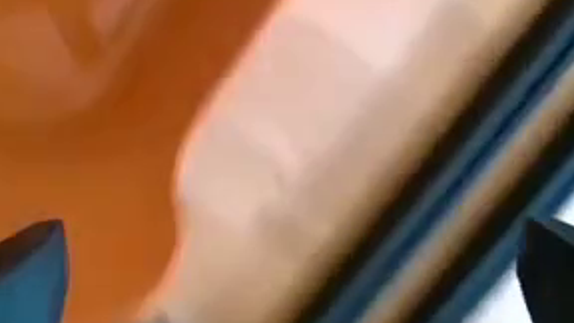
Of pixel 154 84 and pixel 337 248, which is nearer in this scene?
pixel 154 84

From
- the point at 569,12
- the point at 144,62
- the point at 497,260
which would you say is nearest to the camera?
the point at 144,62

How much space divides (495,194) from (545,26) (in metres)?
0.085

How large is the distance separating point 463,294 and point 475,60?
122 millimetres

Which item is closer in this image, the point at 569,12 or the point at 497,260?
the point at 569,12

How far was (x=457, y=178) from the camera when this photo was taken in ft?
1.030

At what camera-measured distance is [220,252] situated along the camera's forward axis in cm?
29.7

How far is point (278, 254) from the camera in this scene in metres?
0.307

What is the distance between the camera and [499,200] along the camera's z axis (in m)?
0.335

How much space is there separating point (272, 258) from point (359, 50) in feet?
0.342

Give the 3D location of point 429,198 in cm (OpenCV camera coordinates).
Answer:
(6.7, 1.7, 31.3)

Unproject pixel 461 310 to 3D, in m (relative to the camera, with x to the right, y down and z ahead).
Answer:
(0.090, 0.078, 0.346)

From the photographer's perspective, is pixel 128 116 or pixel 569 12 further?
pixel 569 12

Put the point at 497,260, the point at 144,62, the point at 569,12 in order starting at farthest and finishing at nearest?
the point at 497,260, the point at 569,12, the point at 144,62

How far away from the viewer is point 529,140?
0.329 meters

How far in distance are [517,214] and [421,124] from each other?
0.249ft

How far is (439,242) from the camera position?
13.13 inches

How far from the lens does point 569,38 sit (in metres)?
0.304

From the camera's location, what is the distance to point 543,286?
4.12 inches

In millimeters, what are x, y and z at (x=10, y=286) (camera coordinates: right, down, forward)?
(-36, 16, 81)

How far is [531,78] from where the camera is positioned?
308mm

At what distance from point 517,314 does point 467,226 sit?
0.250 feet

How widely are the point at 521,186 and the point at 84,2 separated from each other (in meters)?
0.229
